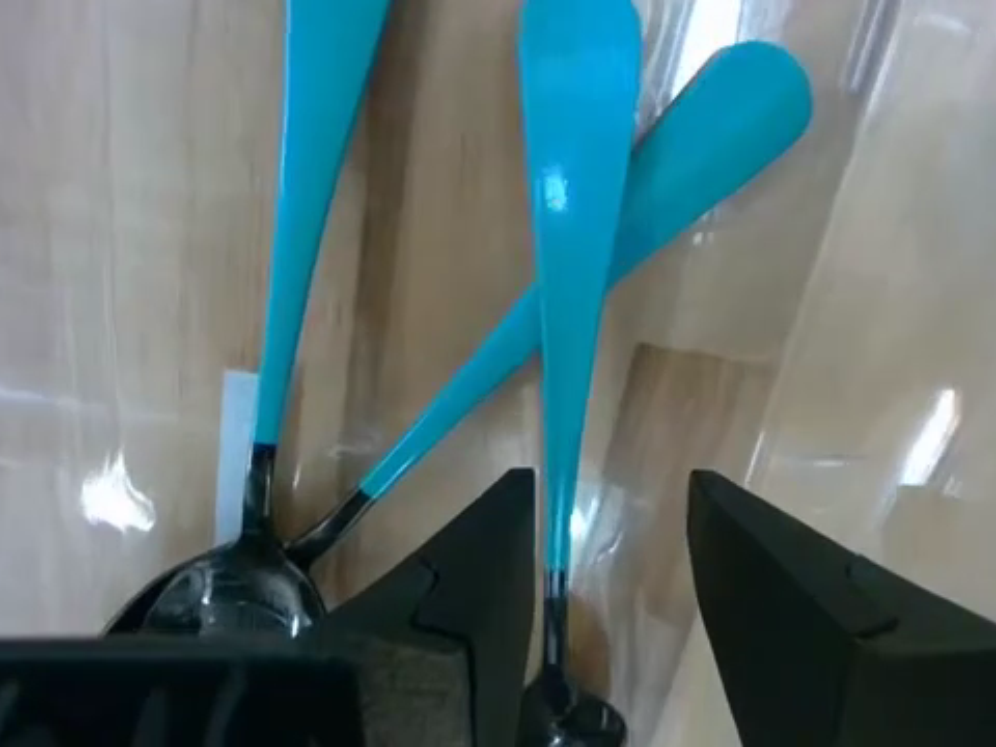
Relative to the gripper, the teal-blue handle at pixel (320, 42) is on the left.
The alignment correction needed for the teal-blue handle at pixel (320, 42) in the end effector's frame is 0.043 m to the left and 0.068 m up.
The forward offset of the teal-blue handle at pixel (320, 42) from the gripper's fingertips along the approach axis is 0.007 m.
